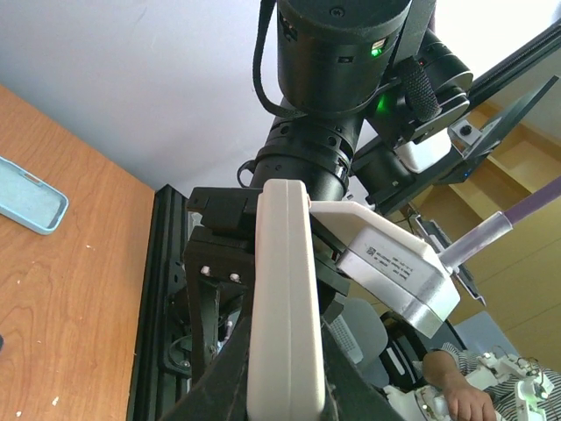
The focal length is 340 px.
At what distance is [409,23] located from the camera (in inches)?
6.61

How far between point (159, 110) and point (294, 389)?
2.185 ft

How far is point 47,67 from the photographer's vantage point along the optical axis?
0.561m

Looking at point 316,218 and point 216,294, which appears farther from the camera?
point 216,294

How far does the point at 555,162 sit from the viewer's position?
3.293 metres

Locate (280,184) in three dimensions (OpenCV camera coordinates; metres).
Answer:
(0.001, -0.008, 0.098)

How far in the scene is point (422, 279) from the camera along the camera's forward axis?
0.416 feet

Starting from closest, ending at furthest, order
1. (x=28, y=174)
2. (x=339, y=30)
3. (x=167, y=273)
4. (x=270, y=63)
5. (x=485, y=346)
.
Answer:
1. (x=339, y=30)
2. (x=28, y=174)
3. (x=167, y=273)
4. (x=270, y=63)
5. (x=485, y=346)

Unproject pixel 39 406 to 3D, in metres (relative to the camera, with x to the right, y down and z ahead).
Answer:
(-0.222, 0.181, 0.315)

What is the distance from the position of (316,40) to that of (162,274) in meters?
0.491

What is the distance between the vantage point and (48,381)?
334 mm

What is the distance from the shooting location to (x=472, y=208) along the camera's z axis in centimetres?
361.0

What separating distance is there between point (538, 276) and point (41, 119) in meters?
3.571

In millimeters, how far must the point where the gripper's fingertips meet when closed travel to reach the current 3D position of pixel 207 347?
95

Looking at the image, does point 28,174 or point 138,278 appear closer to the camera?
point 28,174

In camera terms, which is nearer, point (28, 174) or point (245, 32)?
point (28, 174)

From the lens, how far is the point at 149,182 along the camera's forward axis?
731mm

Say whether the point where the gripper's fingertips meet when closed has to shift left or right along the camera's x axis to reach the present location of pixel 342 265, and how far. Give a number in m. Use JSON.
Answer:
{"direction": "right", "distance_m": 0.026}

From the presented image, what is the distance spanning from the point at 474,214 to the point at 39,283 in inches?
157.15

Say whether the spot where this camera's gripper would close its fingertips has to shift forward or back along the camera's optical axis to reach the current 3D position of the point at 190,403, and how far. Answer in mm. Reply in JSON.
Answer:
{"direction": "back", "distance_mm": 39}

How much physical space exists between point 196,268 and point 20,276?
0.308 meters

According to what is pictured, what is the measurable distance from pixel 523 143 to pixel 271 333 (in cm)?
445.6

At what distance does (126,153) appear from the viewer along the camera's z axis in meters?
0.681

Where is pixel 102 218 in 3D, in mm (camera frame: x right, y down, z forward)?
(-273, 11, 531)

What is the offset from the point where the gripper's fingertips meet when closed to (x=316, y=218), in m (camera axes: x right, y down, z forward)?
(0.018, -0.031, 0.073)

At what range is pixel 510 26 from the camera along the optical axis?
26.62 inches

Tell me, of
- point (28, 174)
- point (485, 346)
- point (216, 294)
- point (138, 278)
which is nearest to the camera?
point (216, 294)
